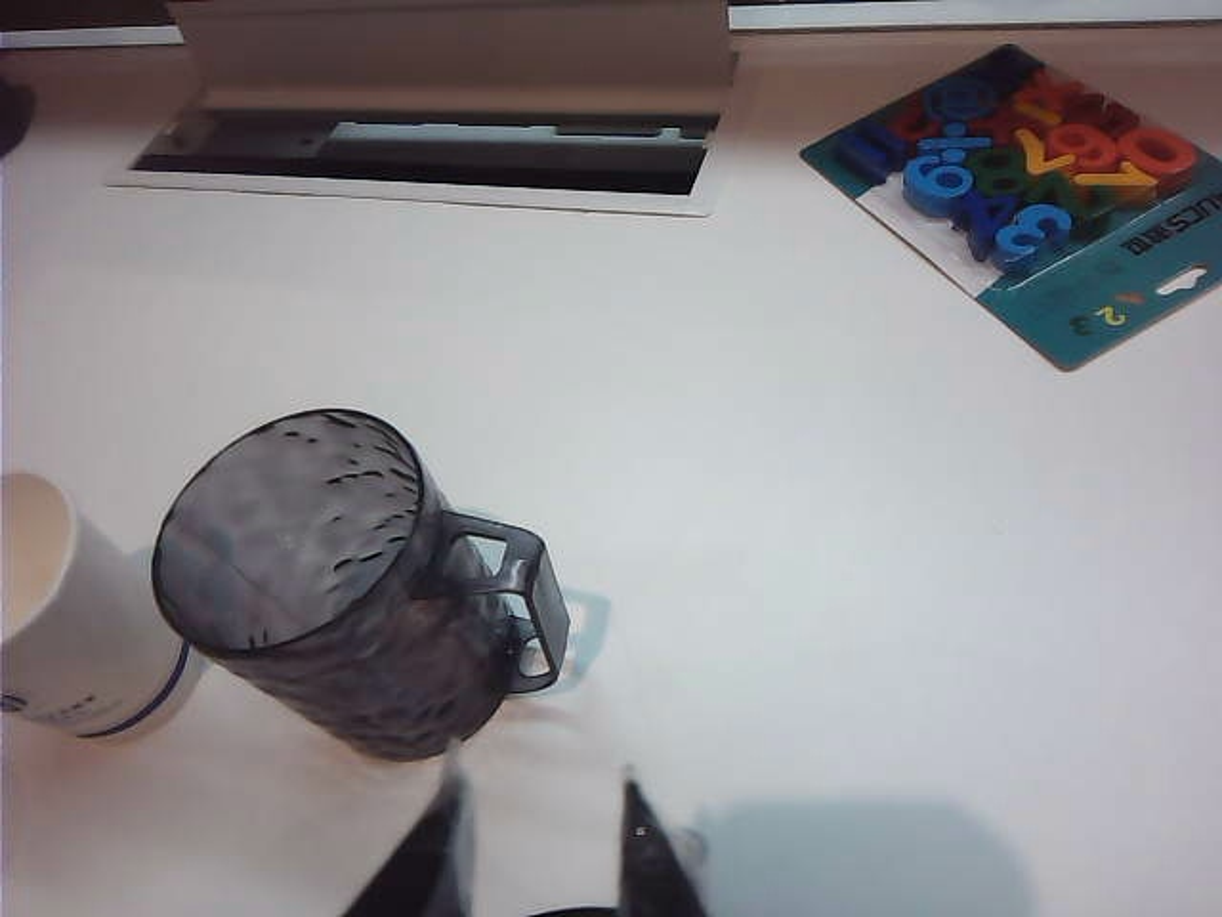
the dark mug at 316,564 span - 117 mm.
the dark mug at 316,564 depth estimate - 298 mm.
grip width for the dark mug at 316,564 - 72 mm.
